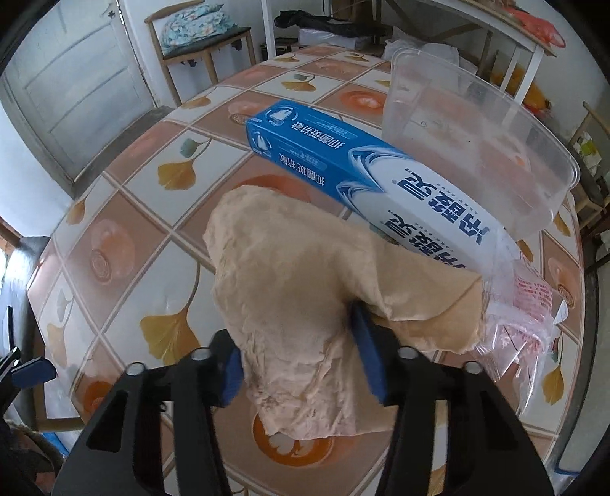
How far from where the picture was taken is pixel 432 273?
0.107 meters

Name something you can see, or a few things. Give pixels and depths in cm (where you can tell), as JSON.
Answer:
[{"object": "counter", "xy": [114, 214], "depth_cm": 16.5}, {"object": "crumpled tan paper", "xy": [297, 297], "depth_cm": 10.0}, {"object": "clear plastic container", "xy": [476, 152]}, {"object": "clear plastic bag", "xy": [530, 313]}, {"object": "blue toothpaste box", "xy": [365, 179], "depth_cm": 13.1}]

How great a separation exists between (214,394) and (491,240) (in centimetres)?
16.0

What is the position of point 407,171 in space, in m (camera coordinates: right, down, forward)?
(0.066, -0.051, 0.131)

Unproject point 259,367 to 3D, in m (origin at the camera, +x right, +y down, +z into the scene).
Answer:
(-0.019, 0.051, 0.093)

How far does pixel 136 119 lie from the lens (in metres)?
1.152

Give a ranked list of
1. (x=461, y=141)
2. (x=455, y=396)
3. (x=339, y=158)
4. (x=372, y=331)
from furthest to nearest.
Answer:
1. (x=461, y=141)
2. (x=339, y=158)
3. (x=372, y=331)
4. (x=455, y=396)

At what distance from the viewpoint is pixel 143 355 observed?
0.117m

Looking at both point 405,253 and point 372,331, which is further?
point 405,253

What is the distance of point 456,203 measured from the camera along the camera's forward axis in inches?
4.75

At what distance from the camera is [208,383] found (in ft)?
0.223

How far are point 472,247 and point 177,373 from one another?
15.5 centimetres

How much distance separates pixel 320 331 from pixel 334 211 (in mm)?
91

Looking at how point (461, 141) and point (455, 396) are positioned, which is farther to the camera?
point (461, 141)

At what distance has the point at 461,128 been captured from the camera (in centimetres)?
22.5

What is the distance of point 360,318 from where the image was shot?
0.098 metres

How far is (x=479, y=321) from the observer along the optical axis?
0.295 ft

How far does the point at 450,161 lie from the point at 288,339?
0.741 ft
